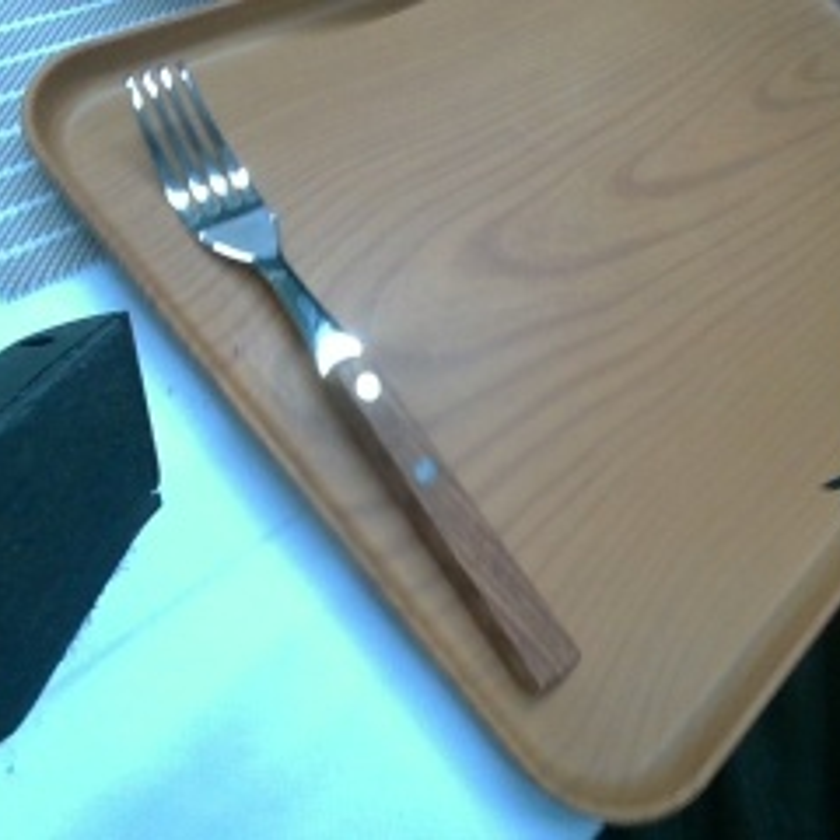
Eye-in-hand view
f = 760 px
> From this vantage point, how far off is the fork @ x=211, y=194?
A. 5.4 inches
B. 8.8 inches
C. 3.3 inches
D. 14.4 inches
B.
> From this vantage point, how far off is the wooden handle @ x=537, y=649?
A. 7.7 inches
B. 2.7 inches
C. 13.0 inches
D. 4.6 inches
A.
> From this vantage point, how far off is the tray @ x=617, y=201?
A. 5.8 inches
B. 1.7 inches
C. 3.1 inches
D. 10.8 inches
D.
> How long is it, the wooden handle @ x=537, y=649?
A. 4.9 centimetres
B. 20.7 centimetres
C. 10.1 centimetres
C.
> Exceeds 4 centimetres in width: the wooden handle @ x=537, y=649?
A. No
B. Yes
A.
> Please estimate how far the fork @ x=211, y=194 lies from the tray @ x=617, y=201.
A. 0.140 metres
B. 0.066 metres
A.
